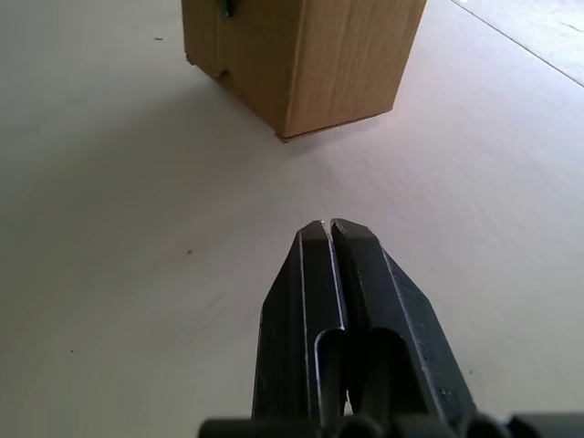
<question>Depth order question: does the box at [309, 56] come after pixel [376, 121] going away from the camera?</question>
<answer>no</answer>
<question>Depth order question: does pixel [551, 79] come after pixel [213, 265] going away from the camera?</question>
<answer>yes</answer>
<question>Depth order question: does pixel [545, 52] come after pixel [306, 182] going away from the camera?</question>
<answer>yes</answer>
